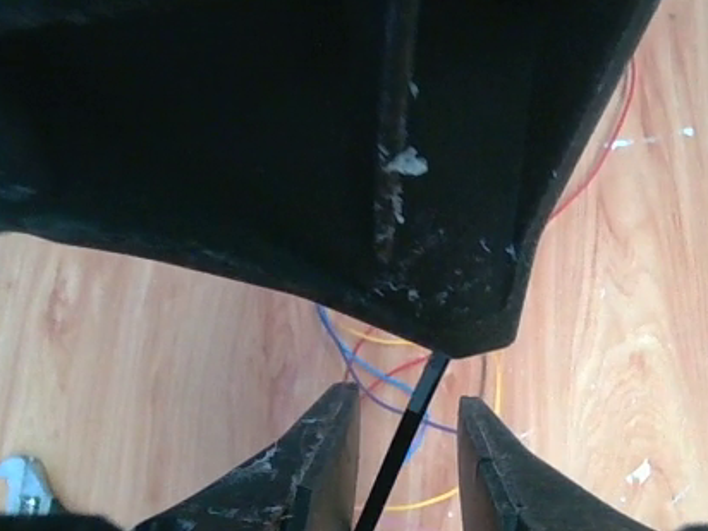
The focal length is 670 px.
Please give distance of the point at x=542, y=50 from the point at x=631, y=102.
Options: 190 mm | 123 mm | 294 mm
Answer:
294 mm
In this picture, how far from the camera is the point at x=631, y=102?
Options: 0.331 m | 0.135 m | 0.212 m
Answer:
0.331 m
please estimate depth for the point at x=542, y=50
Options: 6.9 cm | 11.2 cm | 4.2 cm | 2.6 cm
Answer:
6.9 cm
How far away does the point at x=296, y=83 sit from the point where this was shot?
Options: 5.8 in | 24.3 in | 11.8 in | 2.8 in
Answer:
2.8 in
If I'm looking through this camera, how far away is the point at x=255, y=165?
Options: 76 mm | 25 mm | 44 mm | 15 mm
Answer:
76 mm
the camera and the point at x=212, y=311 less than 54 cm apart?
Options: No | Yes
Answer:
Yes
